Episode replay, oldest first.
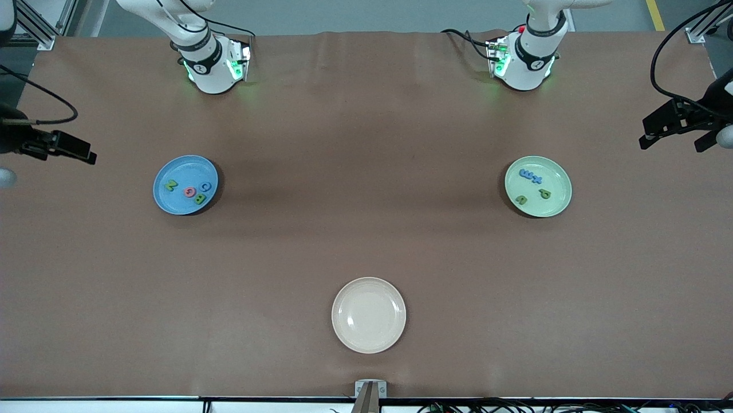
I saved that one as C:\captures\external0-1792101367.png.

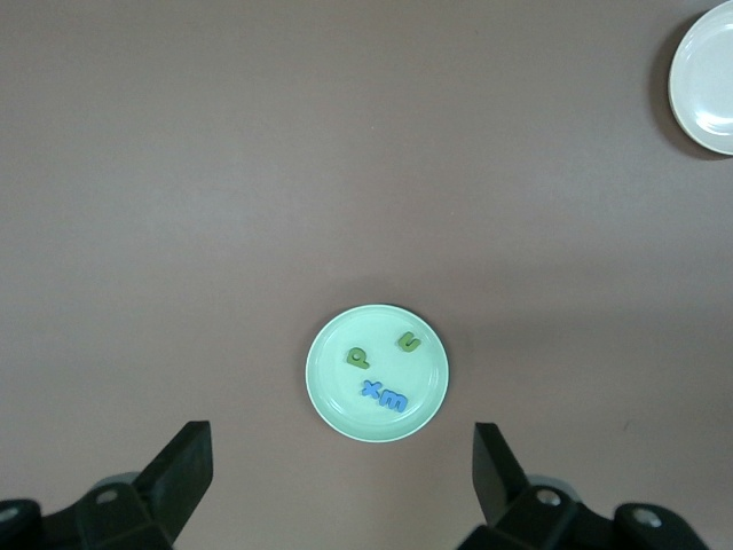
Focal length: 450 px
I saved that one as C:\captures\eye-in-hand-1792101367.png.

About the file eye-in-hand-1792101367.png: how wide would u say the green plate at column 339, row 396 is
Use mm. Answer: Approximately 202 mm
